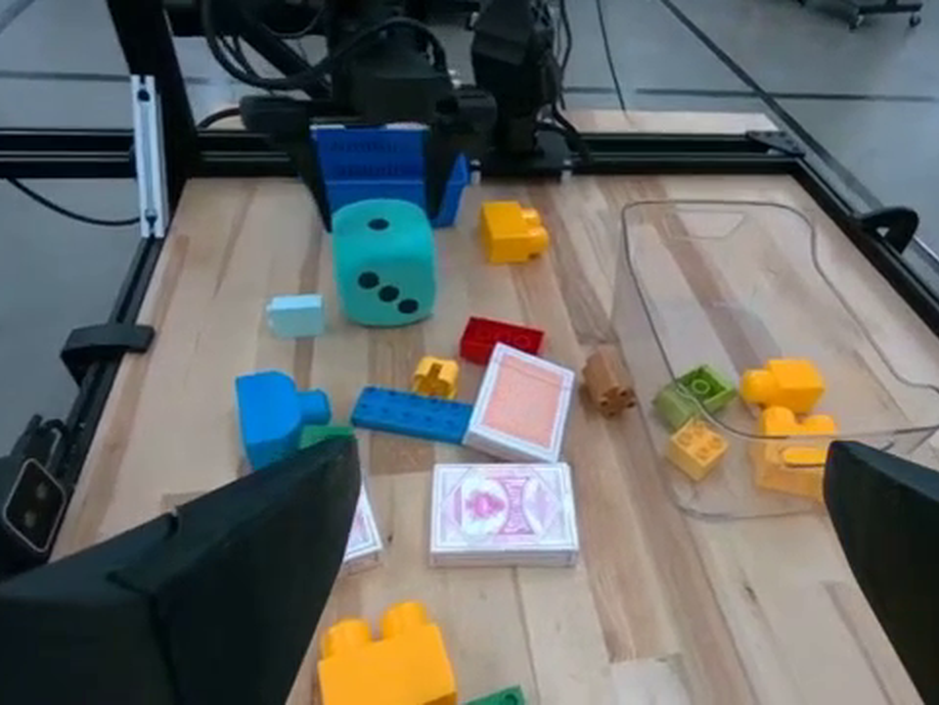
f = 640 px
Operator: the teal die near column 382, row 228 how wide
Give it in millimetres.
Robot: 77
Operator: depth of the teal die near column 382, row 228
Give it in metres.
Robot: 0.524
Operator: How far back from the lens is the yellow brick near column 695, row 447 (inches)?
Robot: 16.5
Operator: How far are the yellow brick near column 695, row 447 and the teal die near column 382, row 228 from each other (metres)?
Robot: 0.303
